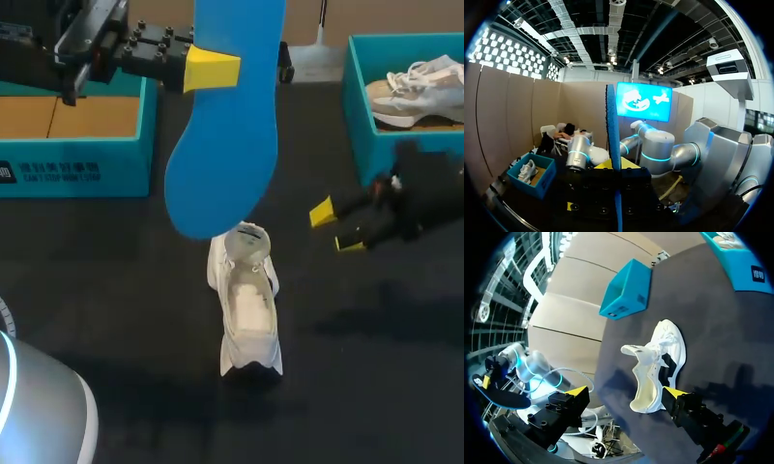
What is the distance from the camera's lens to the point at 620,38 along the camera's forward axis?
12.999ft

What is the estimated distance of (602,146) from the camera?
2423 millimetres

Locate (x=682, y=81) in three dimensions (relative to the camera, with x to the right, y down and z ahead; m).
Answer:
(4.756, -2.772, 6.110)

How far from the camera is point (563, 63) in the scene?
6.15 meters

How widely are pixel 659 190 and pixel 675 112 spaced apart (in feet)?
5.82

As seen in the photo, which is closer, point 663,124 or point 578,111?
point 663,124

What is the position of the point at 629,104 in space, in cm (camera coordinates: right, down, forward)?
(20.8, -26.6, 188.3)

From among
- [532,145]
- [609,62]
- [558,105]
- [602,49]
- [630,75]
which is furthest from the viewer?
[630,75]

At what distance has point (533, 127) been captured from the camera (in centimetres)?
184.4

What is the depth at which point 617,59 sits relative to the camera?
635.0cm

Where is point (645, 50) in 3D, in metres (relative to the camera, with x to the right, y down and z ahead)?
(1.311, -3.285, 4.030)

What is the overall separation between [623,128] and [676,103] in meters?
1.42

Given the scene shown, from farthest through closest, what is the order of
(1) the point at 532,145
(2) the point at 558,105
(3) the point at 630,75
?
(3) the point at 630,75
(2) the point at 558,105
(1) the point at 532,145

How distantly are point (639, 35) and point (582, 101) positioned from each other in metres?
4.05

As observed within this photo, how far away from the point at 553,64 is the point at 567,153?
7199 mm

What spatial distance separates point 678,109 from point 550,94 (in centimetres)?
327.2

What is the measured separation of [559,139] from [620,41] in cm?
534.2

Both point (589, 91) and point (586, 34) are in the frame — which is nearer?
point (589, 91)

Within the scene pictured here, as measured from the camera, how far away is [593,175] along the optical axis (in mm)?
76

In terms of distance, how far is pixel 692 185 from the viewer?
0.35 metres

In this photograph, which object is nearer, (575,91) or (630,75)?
(575,91)

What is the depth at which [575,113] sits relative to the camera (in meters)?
2.38

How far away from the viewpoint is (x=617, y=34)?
3.12m
